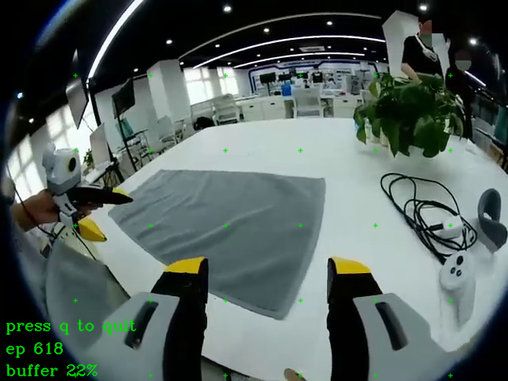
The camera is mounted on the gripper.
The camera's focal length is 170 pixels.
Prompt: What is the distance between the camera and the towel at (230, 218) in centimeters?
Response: 35.2

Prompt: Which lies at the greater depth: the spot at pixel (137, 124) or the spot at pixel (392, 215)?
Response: spot at pixel (137, 124)

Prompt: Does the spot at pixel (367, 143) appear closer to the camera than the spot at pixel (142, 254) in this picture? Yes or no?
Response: no

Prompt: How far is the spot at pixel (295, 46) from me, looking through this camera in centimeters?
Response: 451.1

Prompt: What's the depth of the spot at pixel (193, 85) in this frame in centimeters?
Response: 484.0

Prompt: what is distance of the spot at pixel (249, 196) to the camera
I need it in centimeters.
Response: 40.8

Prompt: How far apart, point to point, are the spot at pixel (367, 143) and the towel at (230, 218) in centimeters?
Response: 58.8

